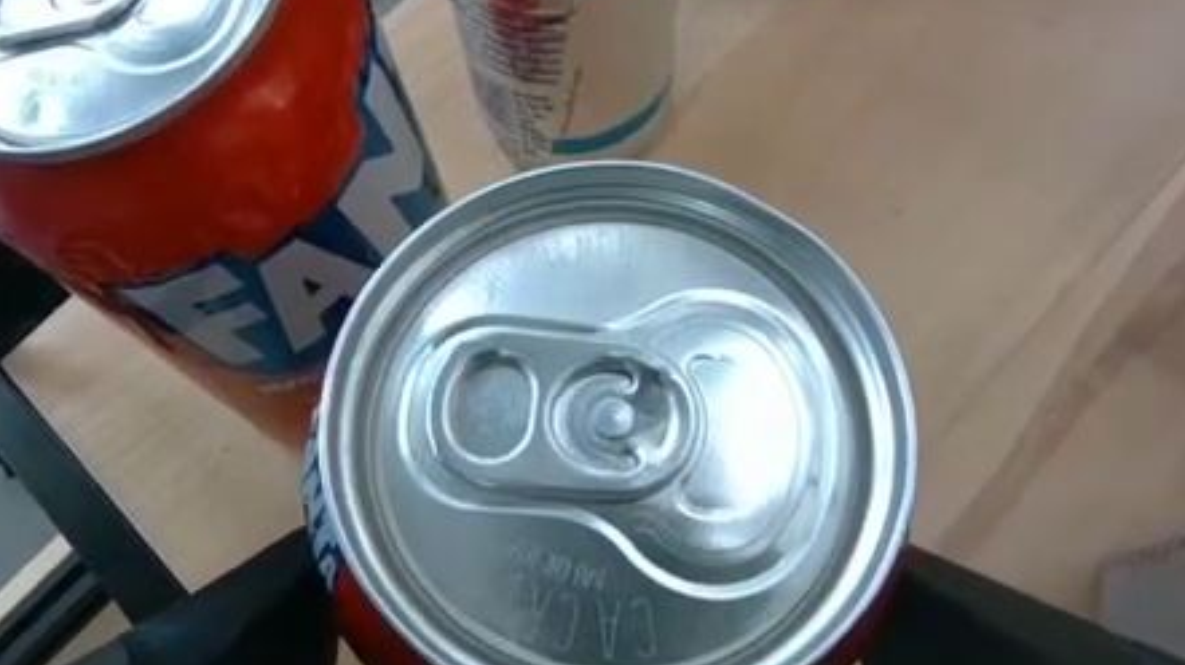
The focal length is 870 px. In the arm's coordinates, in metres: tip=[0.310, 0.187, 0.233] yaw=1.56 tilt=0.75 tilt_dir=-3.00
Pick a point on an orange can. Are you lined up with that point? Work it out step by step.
Orange can: at (620, 462)
Where the gripper would land if lowered vertically: (597, 567)
Error right in the image ≈ 0.004 m
Error up in the image ≈ 0.004 m
Image right, in the arm's axes = (cos(yaw), sin(yaw)) = (cos(1.56), sin(1.56)) = (0.011, 1.000)
Image up, in the arm's axes = (-sin(yaw), cos(yaw)) = (-1.000, 0.011)
Move = error right * image right + error up * image up = 0.004 * (0.011, 1.000) + 0.004 * (-1.000, 0.011) = (-0.004, 0.004) m
Target = tip + move = (0.310, 0.187) + (-0.004, 0.004) = (0.306, 0.191) m
Length of the move = sqrt((-0.004)^2 + 0.004^2) = 0.006 m
Lined up (within 0.02 m)? 0.006 < 0.02, so yes
